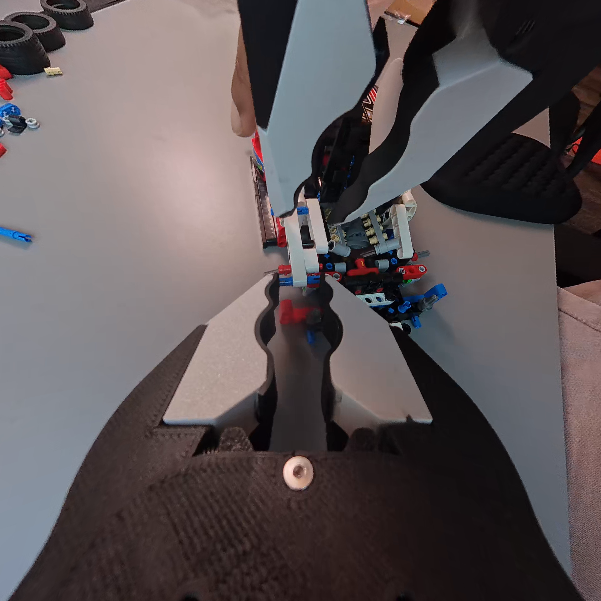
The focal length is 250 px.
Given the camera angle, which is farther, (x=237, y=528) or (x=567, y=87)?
(x=567, y=87)

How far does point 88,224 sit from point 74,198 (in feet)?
0.09

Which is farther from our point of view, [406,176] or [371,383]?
[406,176]

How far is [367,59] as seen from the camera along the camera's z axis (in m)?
0.07

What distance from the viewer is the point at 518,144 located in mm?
288

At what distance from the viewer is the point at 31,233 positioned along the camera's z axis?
0.17 m

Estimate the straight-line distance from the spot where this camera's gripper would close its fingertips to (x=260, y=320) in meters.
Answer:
0.06

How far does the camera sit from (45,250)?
0.17 metres

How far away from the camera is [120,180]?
0.20 meters

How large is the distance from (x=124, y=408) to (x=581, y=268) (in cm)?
50.1

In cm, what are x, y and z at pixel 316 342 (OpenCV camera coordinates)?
(1.1, 2.9, 17.1)

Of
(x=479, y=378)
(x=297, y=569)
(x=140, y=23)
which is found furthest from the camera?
(x=140, y=23)

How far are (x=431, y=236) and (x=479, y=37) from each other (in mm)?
176

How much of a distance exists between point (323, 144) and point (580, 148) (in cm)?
114.1

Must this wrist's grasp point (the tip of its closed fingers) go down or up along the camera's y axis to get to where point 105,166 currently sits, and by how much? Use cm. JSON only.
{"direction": "up", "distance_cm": 9.5}

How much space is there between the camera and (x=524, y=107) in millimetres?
80

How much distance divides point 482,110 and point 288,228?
98mm

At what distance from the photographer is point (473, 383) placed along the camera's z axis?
17.7 cm

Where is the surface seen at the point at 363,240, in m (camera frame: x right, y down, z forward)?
(0.045, -0.042, 0.177)

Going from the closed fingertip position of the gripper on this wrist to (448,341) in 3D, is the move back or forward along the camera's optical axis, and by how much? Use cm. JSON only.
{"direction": "forward", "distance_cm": 3.5}

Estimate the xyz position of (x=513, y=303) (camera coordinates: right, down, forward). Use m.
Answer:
(0.180, 0.003, 0.213)

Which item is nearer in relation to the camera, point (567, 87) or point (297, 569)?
point (297, 569)

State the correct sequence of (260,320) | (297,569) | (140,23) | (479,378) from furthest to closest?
(140,23), (479,378), (260,320), (297,569)

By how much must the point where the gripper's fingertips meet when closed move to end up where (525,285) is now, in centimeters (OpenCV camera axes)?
(20.0, 0.1, 7.2)

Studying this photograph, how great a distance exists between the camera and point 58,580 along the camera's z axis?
4.0 centimetres

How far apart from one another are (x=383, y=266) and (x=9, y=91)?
355 millimetres

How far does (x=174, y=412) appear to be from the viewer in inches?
2.55
